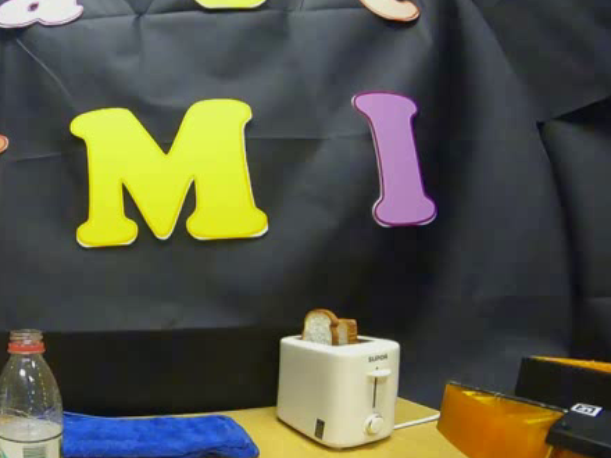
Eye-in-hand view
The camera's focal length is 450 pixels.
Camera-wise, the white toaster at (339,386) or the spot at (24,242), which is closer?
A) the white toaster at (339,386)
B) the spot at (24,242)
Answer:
A
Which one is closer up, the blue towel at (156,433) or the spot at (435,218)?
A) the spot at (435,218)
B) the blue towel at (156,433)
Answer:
B
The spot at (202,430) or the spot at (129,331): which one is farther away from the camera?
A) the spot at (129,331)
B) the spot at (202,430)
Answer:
A
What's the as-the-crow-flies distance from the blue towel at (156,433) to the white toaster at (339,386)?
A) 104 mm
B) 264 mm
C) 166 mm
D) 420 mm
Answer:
B
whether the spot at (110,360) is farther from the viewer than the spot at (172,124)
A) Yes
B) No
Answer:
B
